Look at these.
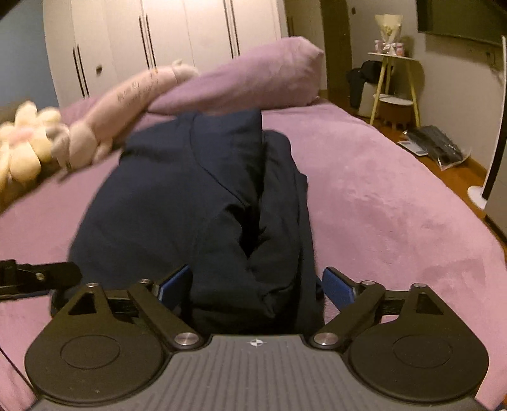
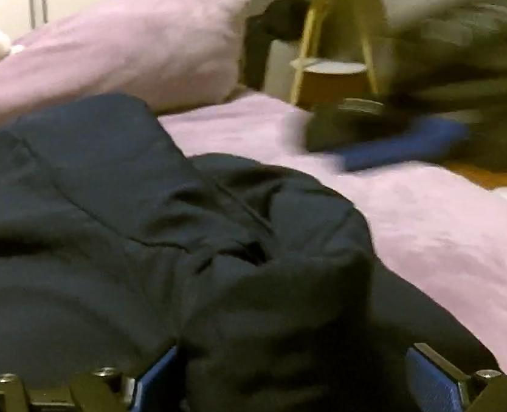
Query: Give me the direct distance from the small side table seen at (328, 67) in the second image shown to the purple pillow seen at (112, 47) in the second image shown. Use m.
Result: 1.62 metres
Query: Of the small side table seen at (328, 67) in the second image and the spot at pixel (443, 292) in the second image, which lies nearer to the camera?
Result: the spot at pixel (443, 292) in the second image
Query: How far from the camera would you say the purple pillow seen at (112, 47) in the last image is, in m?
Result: 0.71 metres
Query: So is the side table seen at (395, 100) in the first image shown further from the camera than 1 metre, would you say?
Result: yep
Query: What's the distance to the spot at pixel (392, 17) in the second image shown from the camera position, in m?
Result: 2.09 metres
